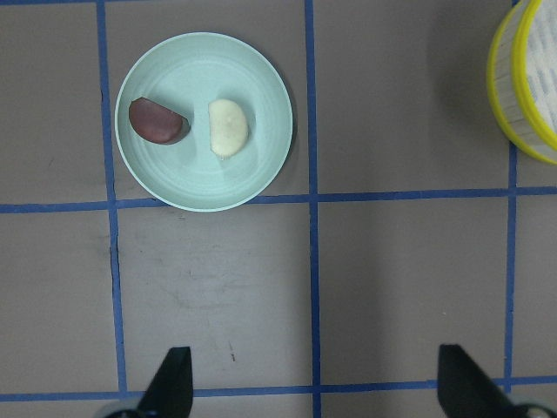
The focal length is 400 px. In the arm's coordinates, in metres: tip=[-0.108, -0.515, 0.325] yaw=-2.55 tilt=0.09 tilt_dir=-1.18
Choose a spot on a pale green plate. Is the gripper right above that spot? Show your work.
Pale green plate: pixel (190, 70)
Spot straight below the gripper: (288, 250)
Offset right in the image ≈ -0.112 m
Offset up in the image ≈ 0.214 m
Image right, in the arm's axes = (cos(yaw), sin(yaw)) = (cos(-2.55), sin(-2.55)) = (-0.830, -0.558)
Image up, in the arm's axes = (-sin(yaw), cos(yaw)) = (0.558, -0.830)
Move = offset right * image right + offset up * image up = -0.112 * (-0.830, -0.558) + 0.214 * (0.558, -0.830) = (0.212, -0.115) m
Goal = tip + move = (-0.108, -0.515) + (0.212, -0.115) = (0.104, -0.630) m
Distance to move = sqrt(0.212^2 + (-0.115)^2) = 0.241 m
Lined up (within 0.02 m)? 0.241 >= 0.02, so no
